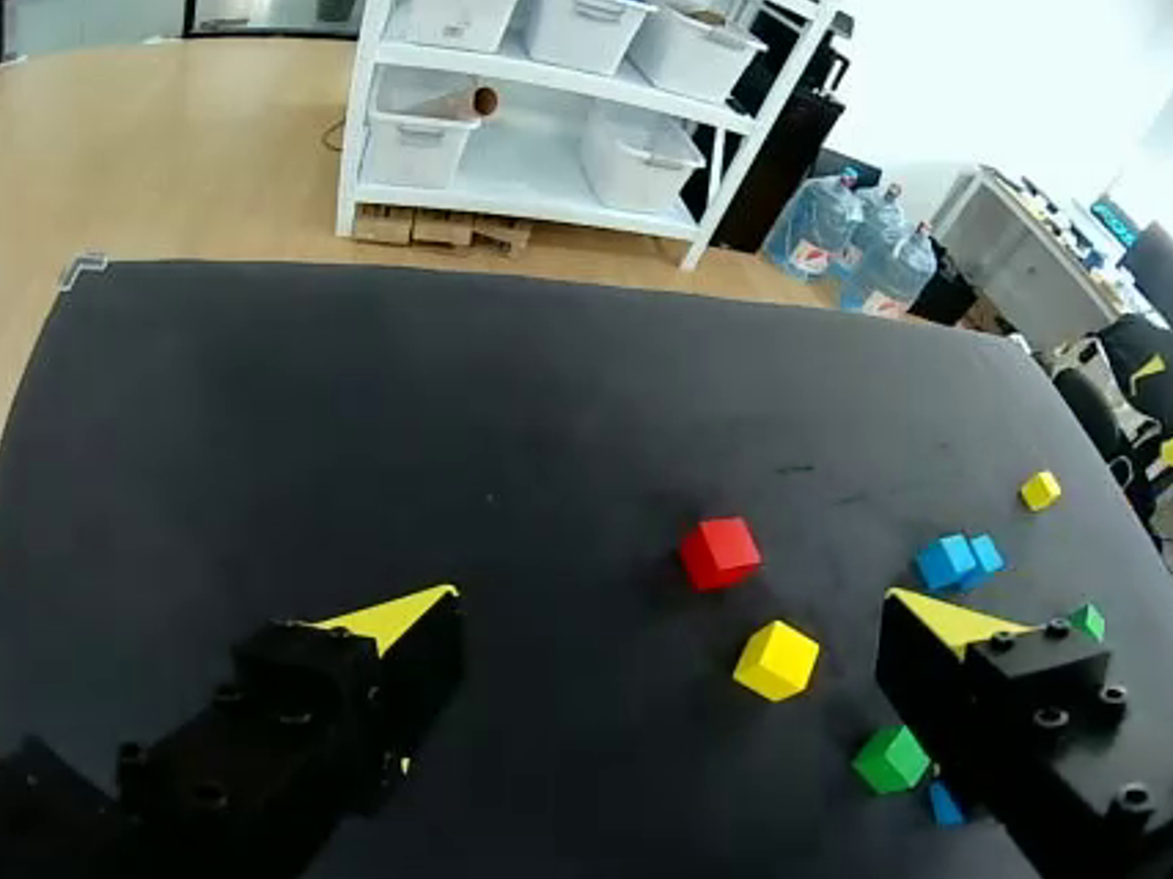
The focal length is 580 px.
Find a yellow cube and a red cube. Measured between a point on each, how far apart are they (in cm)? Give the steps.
Yellow cube: pixel (781, 655), depth ~ 26.9 cm
Red cube: pixel (718, 553), depth ~ 29.8 cm
Gap across the image ~ 5.8 cm
Depth gap = 29.8 - 26.9 = 2.9 cm
Distance = sqrt(gap across the image**2 + depth gap**2) = sqrt(5.8**2 + 2.9**2) = 6.5 cm
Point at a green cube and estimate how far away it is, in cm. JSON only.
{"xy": [891, 759], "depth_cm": 24.5}
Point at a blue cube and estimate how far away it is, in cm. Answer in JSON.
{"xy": [946, 564], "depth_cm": 37.0}
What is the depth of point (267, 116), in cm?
149.5
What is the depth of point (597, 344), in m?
0.409
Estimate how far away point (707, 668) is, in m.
0.279
